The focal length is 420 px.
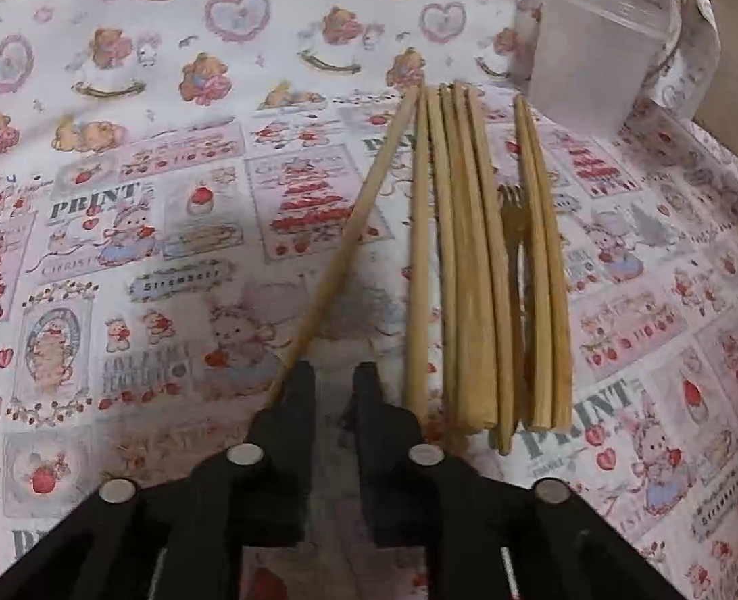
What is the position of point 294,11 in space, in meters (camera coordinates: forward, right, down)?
(0.184, -0.037, -0.157)

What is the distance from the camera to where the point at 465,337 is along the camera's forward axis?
0.142 metres

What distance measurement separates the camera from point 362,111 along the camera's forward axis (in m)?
0.231

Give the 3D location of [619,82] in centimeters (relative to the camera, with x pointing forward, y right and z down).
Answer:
(20.4, 16.6, -13.4)

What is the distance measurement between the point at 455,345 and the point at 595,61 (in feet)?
0.665

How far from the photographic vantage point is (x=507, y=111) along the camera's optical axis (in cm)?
24.9

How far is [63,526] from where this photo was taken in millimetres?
50

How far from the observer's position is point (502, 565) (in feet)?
0.177

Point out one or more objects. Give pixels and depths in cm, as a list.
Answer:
- desk (59, 155): 18.5 cm
- chopsticks (473, 257): 16.7 cm

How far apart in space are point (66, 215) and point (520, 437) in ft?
0.734

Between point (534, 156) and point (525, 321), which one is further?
point (534, 156)

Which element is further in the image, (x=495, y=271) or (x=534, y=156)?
(x=534, y=156)

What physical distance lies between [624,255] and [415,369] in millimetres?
127

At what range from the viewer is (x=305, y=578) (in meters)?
0.096

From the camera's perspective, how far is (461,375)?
132mm

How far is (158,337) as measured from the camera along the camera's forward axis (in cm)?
13.5

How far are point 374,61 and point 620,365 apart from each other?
21.8 cm

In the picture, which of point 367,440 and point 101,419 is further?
point 101,419
